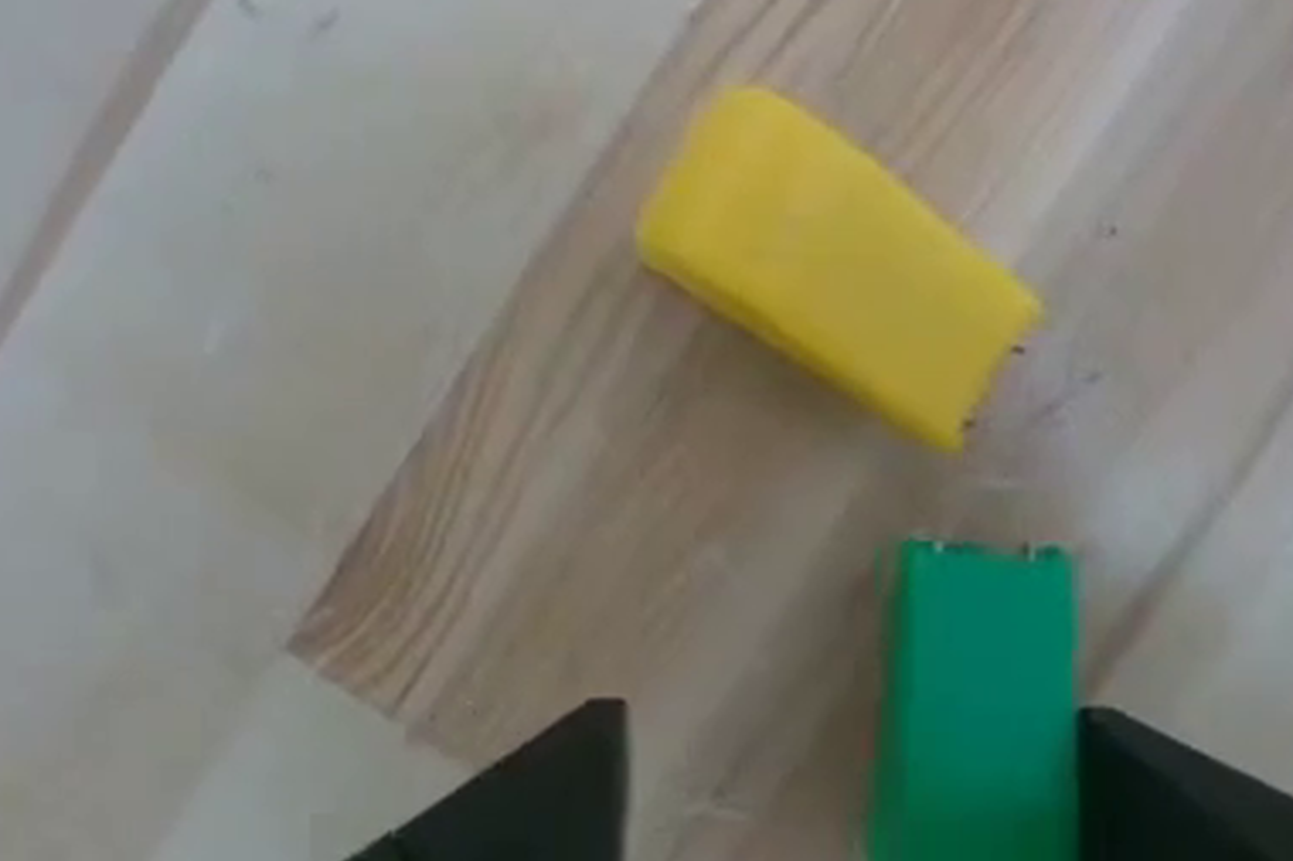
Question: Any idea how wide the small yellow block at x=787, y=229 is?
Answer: 19 millimetres

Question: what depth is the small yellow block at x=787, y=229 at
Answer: 101 millimetres

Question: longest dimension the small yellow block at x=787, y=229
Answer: 36 millimetres

